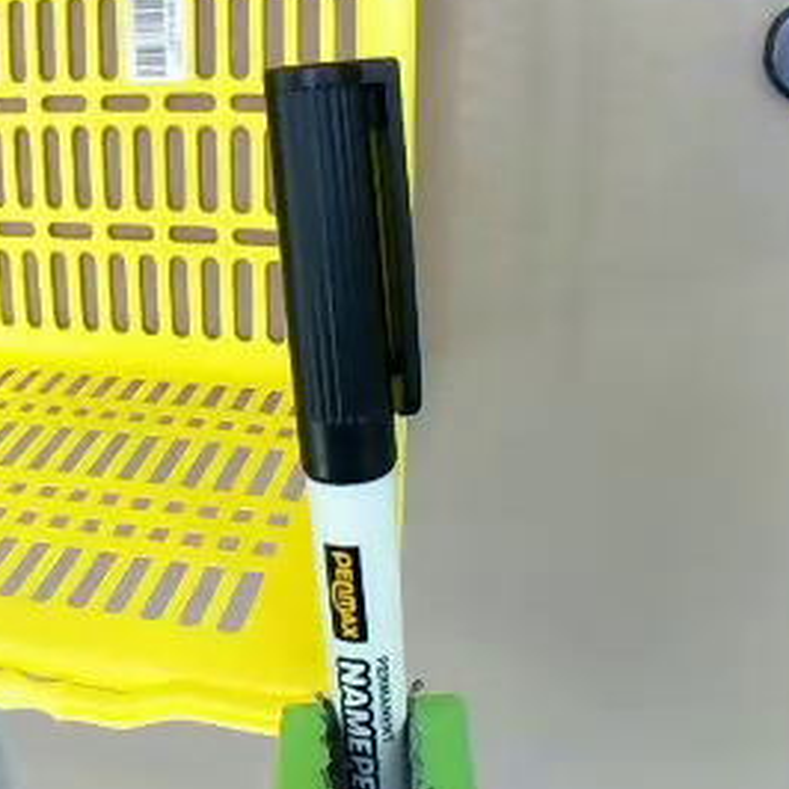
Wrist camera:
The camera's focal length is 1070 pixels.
Teleop here, how wide is the black cap at (342, 176) so I can set the jaws? Answer in centimeters. Leave out the unit. -> 1.4
What would a ruler say the black cap at (342, 176) is, lengthwise? Answer in centimeters. Leave out the unit. -> 4.6
Work out how far the barcode sticker is from the camera's viewpoint. Answer in centimeters. Leave out the unit. -> 39.3
What distance separates the black cap at (342, 176) from the camera? Answer in centimeters. Leave out the unit. -> 10.9
